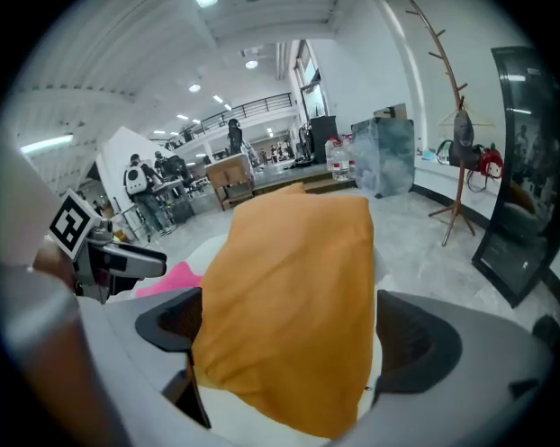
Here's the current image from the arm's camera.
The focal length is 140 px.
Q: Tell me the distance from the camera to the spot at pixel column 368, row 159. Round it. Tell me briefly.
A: Somewhere near 1.2 m.
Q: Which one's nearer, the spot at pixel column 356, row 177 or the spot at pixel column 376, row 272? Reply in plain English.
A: The spot at pixel column 376, row 272, by the look of it.
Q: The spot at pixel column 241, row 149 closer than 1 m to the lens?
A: No.
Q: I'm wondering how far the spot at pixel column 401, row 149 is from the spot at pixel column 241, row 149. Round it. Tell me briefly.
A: About 2.5 m apart.
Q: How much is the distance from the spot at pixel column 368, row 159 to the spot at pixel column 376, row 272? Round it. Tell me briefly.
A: ~1.4 m
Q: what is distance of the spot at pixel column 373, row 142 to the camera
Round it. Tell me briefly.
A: Around 1.1 m.
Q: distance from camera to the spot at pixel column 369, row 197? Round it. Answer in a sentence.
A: It's about 1.3 m away.
